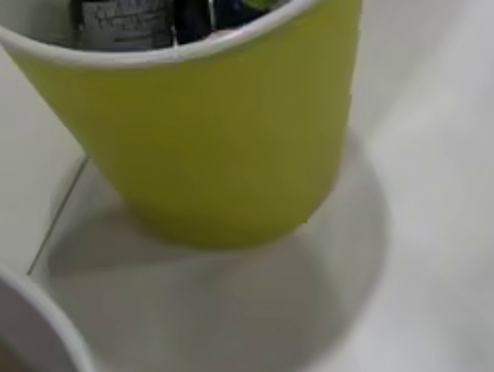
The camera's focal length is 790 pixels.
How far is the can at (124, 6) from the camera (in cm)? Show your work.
Physical size ~ 5.7 cm
Edge pixels: (69, 6), (169, 6)
Apparent size = 169 - 69 = 100 px
Distance = focal length * physical size / apparent size = 790 * 5.7 / 100 = 45.0 cm
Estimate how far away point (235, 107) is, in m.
0.350
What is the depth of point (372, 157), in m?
0.532
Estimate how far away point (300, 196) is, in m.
0.473
